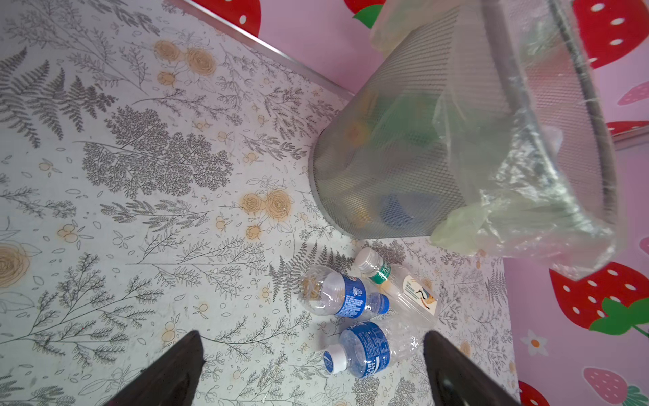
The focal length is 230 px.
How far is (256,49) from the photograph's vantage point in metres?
0.38

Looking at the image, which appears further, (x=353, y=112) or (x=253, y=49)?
(x=253, y=49)

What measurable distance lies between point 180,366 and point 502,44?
0.22 metres

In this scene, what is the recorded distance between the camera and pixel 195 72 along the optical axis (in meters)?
0.32

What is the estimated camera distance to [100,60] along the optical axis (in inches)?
10.58

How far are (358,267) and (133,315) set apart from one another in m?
0.31

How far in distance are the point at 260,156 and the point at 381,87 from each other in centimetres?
19.3

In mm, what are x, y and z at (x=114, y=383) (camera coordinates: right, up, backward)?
(-204, -161, -229)

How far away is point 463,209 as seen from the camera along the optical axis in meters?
0.19

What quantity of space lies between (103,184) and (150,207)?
0.05 m

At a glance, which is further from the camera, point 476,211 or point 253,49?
point 253,49

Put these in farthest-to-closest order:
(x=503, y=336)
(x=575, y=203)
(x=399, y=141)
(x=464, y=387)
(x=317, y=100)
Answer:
(x=503, y=336), (x=317, y=100), (x=399, y=141), (x=575, y=203), (x=464, y=387)

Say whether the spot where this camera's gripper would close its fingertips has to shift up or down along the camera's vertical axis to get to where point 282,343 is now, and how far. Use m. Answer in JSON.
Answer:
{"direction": "down", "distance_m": 0.120}

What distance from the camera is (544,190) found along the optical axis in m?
0.14

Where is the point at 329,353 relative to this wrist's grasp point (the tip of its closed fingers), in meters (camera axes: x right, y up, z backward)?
(0.021, -0.129, -0.220)

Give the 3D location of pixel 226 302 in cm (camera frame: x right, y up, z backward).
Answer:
(-11.4, -10.7, -29.3)

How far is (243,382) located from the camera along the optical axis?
288 mm

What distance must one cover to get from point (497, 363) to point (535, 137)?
0.69 m

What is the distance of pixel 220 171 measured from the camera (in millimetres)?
316

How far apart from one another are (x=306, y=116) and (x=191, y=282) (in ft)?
1.00

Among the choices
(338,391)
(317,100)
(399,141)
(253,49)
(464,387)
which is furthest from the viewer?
(317,100)

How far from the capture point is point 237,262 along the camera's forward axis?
30.8 cm

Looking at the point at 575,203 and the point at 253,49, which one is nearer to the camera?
the point at 575,203

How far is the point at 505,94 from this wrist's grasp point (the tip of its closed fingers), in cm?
17.1

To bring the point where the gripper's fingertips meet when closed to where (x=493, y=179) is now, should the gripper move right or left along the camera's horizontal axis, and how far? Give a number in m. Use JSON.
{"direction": "right", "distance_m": 0.121}

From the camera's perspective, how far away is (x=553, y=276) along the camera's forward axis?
637 millimetres

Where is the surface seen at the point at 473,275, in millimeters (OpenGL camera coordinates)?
(412, -152, -592)
